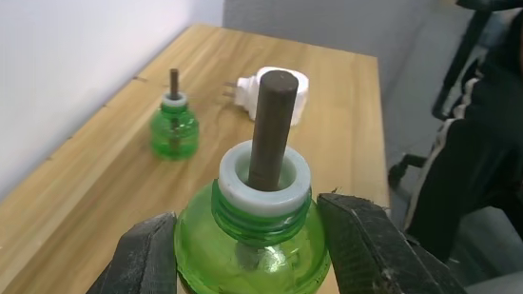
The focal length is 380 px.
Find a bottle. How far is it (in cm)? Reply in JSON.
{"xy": [252, 262], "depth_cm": 8.9}
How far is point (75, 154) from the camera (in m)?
0.309
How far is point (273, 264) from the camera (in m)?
0.089
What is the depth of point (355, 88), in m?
0.466
